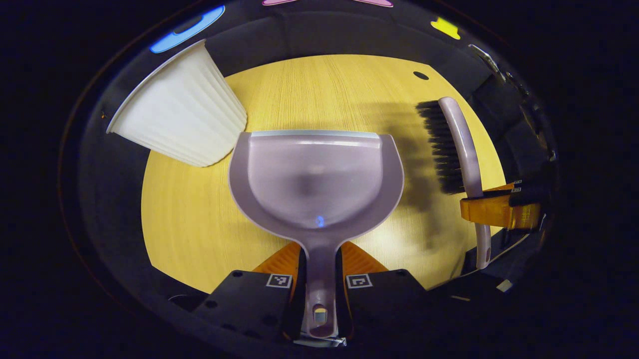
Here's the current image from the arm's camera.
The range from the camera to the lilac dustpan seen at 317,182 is 6.1 inches.
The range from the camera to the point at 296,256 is 4.0 inches.
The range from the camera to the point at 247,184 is 5.8 inches.
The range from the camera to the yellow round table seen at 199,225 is 6.8 inches.
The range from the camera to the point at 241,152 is 5.7 inches.
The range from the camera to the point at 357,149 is 6.2 inches.
